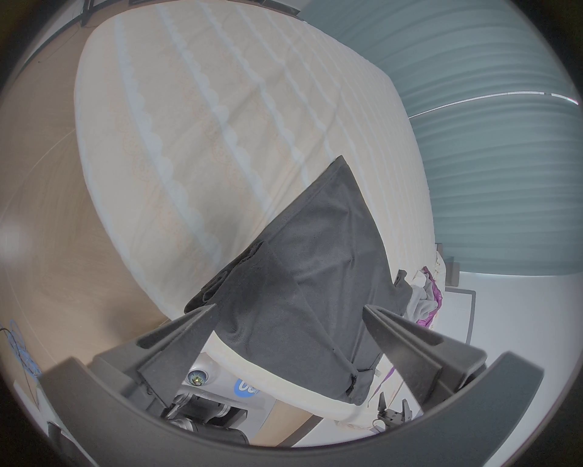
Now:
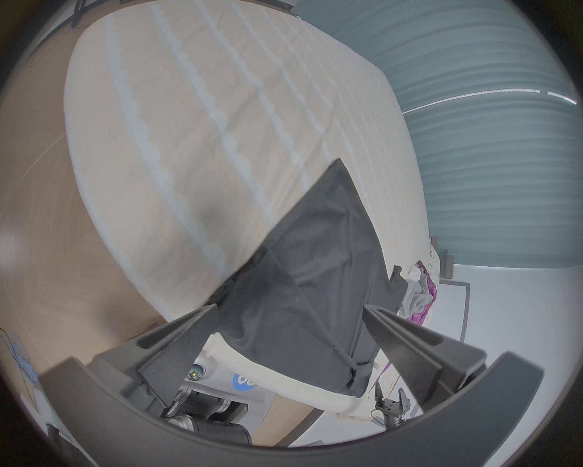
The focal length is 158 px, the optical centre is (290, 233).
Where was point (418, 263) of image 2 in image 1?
[424, 268]
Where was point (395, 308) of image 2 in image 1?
[399, 313]
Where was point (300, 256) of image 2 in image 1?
[298, 252]
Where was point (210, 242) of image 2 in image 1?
[206, 232]
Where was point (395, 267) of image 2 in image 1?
[400, 271]
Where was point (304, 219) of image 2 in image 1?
[303, 214]
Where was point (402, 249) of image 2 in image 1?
[407, 253]
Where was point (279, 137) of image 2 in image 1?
[280, 133]
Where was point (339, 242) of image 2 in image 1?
[341, 240]
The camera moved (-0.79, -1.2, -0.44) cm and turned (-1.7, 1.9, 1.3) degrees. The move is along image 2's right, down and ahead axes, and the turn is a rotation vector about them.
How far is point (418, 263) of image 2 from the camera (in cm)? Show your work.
Match in image 1: (424, 268)
Lens distortion: too large to triangulate
Depth by eye ≈ 71.7 cm
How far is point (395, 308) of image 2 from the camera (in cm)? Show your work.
Match in image 1: (399, 313)
Lens distortion: too large to triangulate
Depth by eye ≈ 47.3 cm
